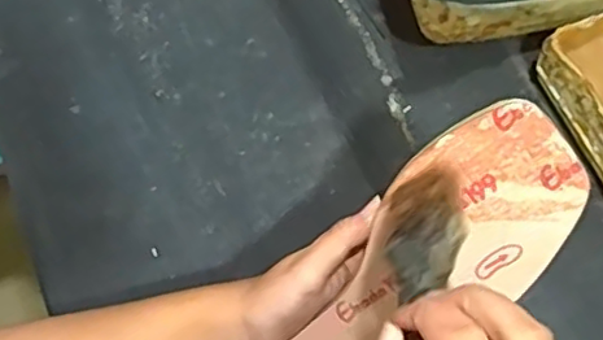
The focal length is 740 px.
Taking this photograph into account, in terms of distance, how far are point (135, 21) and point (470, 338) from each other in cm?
38.1

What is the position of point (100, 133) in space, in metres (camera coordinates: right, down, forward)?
(-0.138, -0.025, 0.505)

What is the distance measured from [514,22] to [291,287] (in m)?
0.24

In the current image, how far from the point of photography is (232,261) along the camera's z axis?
0.48 meters

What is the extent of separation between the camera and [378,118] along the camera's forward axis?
0.55m

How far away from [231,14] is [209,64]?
0.144ft

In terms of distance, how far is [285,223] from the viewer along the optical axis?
1.602 feet

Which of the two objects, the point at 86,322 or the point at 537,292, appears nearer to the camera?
the point at 86,322

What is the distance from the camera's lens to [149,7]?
54.4cm

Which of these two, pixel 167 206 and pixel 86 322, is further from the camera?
pixel 167 206

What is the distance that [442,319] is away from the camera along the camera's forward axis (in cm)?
25.0

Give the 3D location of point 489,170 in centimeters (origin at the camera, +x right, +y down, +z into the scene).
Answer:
(9.0, 0.0, 35.8)

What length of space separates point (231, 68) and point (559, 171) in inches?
10.08

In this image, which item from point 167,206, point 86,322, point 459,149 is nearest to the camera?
point 459,149

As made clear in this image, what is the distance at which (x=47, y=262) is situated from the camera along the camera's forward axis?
46.5 cm

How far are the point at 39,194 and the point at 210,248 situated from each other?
117 millimetres

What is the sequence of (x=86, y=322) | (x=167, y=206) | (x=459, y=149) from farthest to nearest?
(x=167, y=206) > (x=86, y=322) > (x=459, y=149)

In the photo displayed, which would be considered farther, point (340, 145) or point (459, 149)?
point (340, 145)

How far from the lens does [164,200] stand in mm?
492

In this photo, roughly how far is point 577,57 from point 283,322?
297 millimetres

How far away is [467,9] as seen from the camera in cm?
47.7

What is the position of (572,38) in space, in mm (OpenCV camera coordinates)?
(184, -89, 511)

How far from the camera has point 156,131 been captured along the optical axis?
511 millimetres
